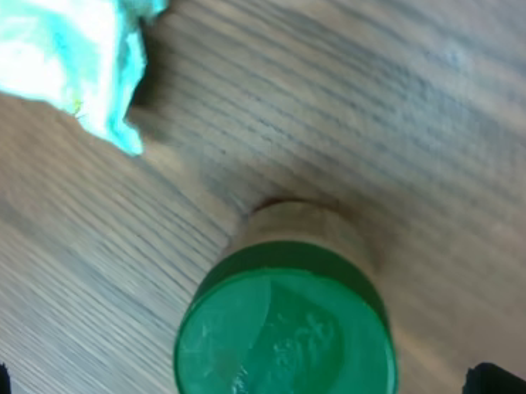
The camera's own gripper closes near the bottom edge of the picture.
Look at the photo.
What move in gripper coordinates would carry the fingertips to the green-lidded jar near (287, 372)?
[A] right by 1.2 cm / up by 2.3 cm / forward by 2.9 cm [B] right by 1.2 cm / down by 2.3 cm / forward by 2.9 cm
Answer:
[B]
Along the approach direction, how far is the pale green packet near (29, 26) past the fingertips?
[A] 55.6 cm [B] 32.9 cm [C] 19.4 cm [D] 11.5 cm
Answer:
[D]
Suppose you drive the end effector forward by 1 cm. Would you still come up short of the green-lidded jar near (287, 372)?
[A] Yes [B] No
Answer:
[A]
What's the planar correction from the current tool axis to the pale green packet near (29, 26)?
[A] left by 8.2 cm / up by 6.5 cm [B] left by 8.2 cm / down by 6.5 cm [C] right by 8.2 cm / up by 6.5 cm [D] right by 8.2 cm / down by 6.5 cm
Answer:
[A]
